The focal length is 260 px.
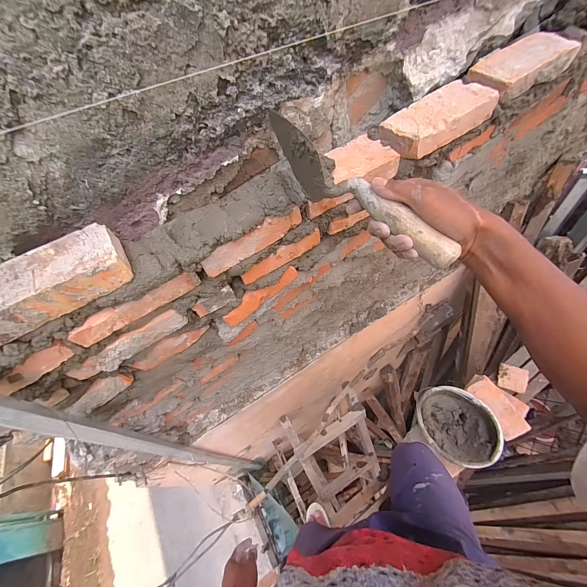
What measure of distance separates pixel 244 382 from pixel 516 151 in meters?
0.905

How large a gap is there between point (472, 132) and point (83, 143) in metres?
0.622

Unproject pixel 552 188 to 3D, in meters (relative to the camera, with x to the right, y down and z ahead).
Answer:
(0.835, -0.338, 0.849)

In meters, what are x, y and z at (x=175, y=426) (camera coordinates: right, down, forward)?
(-0.306, 0.347, 0.686)

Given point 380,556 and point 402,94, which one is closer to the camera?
point 380,556

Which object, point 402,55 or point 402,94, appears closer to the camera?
point 402,55

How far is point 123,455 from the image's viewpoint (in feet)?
1.881

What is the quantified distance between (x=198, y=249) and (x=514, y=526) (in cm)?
268.0

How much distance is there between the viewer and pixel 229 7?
324mm

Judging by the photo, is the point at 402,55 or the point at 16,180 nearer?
the point at 16,180

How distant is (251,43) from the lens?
14.15 inches

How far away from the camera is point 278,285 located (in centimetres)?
50.8

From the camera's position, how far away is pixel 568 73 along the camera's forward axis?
0.501 m

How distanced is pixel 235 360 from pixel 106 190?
16.96 inches

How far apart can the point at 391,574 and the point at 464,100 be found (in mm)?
685

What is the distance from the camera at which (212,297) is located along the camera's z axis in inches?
17.42

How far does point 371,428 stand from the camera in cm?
221.2

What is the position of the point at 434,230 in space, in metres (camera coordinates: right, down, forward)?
(0.152, -0.068, 0.284)

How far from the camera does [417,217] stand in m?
0.289

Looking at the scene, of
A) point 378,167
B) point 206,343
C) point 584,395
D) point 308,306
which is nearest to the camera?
point 584,395

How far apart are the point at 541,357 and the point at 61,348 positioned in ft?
1.912

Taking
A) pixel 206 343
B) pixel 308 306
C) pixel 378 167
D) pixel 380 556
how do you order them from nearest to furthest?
pixel 380 556
pixel 378 167
pixel 206 343
pixel 308 306

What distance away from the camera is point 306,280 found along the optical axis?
54.9cm
